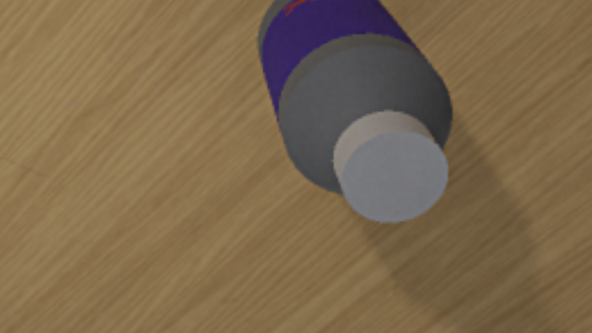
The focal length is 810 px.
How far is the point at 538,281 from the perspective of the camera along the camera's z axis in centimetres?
41.3

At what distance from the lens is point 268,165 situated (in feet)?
1.190

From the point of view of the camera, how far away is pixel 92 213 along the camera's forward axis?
0.362 meters

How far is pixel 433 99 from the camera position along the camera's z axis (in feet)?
0.847

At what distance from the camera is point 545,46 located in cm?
35.3

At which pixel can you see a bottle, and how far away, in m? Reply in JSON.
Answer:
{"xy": [355, 99], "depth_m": 0.248}
